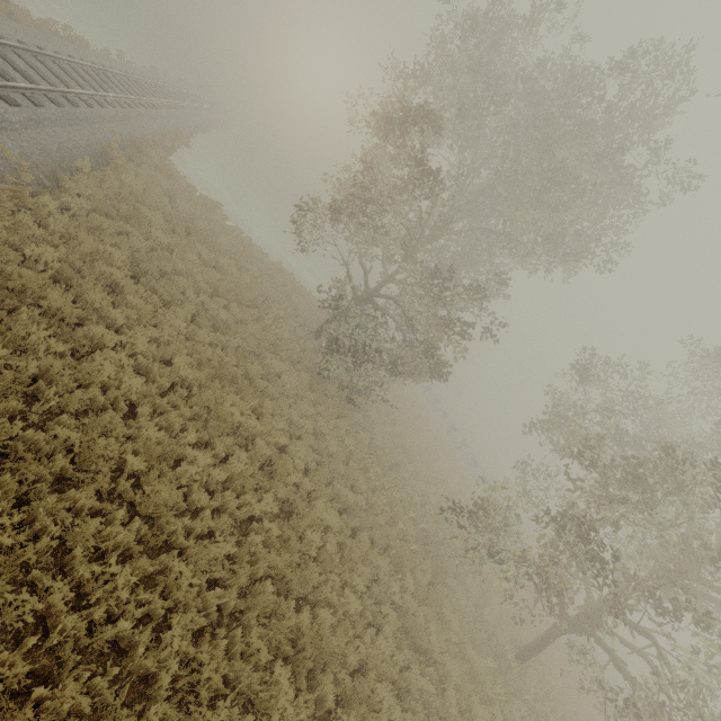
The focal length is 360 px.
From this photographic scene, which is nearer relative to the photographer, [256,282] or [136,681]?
[136,681]

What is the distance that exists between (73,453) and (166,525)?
6.07 feet

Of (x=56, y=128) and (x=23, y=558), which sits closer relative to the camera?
(x=23, y=558)

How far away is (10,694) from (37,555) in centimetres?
140

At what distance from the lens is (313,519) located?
360 inches

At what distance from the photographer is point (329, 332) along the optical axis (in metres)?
15.6

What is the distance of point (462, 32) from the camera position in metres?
14.0

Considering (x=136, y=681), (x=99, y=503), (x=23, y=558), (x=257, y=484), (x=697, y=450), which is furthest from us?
(x=697, y=450)

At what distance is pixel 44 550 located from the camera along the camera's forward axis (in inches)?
188

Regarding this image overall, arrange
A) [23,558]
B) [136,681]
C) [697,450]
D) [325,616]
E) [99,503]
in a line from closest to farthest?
[23,558], [136,681], [99,503], [325,616], [697,450]

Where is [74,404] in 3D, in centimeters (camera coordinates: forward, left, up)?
(627, 497, -77)

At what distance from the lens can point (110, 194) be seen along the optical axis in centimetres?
1167

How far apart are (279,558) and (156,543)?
247cm

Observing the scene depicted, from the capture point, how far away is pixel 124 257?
31.3 feet

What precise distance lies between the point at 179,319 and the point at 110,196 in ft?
17.0

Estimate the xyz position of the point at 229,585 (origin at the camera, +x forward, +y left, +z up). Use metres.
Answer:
(6.50, 2.36, -4.05)

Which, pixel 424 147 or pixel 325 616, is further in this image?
pixel 424 147

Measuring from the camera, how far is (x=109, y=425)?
259 inches

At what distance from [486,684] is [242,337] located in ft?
41.1

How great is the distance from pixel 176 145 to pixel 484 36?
62.3 ft

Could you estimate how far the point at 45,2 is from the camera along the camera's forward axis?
2283 cm

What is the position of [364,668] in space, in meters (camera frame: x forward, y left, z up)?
(7.09, -0.08, -6.06)
